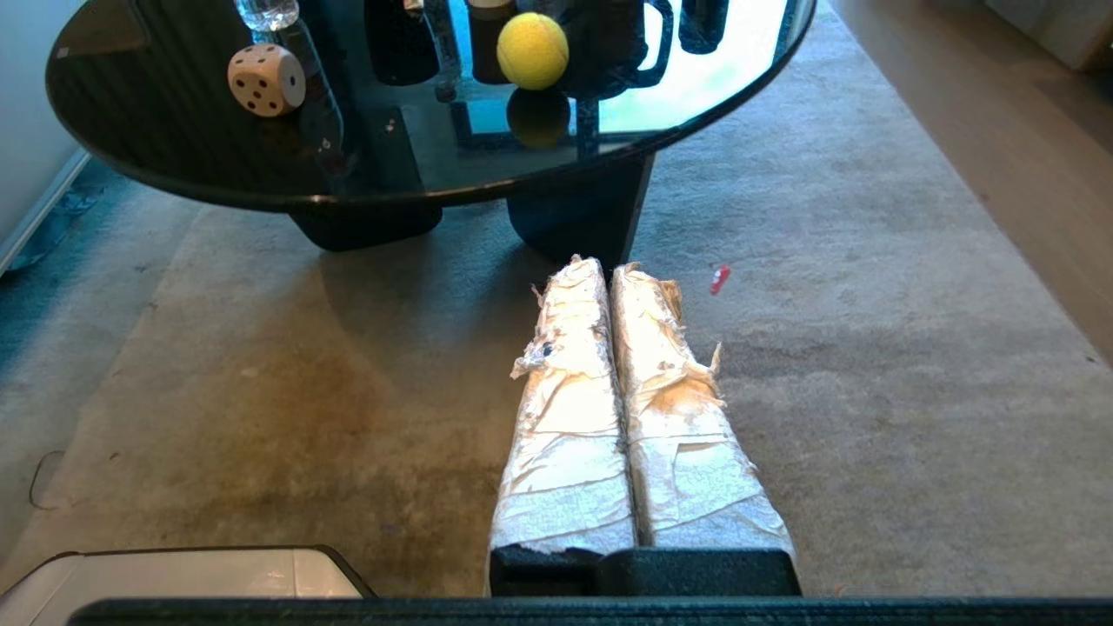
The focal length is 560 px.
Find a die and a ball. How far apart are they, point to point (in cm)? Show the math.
Die: pixel (265, 79), depth ≈ 51.0 cm
Ball: pixel (532, 50), depth ≈ 50.0 cm
Difference across the image ≈ 24.6 cm
Depth difference = 51.0 - 50.0 = 1.0 cm
Straight-line distance = √(difference across the image² + depth difference²) = √(24.6² + 1.0²) = 24.6 cm
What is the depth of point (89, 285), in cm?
103.2
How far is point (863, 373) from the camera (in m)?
0.820
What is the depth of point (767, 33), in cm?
59.8
